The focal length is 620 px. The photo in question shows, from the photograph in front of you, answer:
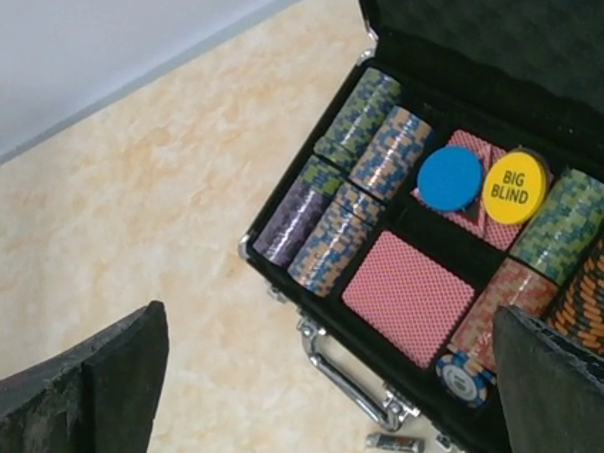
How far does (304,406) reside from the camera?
49.5 centimetres

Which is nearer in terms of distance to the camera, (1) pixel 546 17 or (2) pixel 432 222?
(1) pixel 546 17

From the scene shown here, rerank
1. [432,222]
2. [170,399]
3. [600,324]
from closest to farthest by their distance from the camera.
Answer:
[600,324], [432,222], [170,399]

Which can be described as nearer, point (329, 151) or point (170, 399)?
point (329, 151)

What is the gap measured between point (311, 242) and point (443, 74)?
0.540 ft

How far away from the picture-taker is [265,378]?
1.720 feet

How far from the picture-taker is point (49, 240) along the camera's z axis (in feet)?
2.48

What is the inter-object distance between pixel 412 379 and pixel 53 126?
2.031ft

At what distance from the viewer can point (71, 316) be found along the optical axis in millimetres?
690

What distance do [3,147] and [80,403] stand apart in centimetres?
86.7

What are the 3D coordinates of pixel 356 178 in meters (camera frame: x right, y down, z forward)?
(0.043, -0.036, 0.471)

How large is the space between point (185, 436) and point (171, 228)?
0.21 m

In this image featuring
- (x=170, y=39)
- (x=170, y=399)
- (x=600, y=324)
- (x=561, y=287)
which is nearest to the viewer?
(x=600, y=324)

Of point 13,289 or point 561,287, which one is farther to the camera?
point 13,289

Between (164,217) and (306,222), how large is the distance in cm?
21.4

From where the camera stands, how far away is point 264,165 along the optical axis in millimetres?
593

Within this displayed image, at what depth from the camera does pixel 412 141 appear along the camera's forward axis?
46.2 cm

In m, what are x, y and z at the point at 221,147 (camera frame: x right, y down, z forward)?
(-0.080, -0.080, 0.634)

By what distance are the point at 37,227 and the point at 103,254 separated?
0.453 ft

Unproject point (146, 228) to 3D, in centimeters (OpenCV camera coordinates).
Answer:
(-16.3, 0.2, 66.3)

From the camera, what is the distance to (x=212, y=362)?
0.56 meters

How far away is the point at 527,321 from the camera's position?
0.12 metres

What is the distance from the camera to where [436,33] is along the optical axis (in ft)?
1.51
